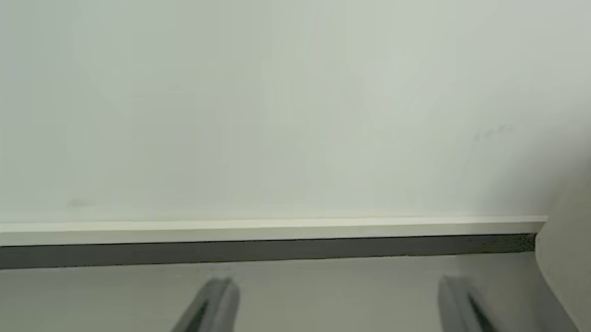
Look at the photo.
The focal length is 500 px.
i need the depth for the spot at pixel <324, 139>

0.595m.

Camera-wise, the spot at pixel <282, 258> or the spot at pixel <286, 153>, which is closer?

The spot at pixel <286, 153>.

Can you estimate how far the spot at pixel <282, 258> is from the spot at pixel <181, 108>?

0.258m.

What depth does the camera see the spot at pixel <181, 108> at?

0.548m.

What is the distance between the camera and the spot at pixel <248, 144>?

0.585m.

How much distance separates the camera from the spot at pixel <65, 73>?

0.508m.

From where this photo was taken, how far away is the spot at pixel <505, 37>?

0.555m.

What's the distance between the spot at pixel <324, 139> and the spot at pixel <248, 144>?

0.089m.

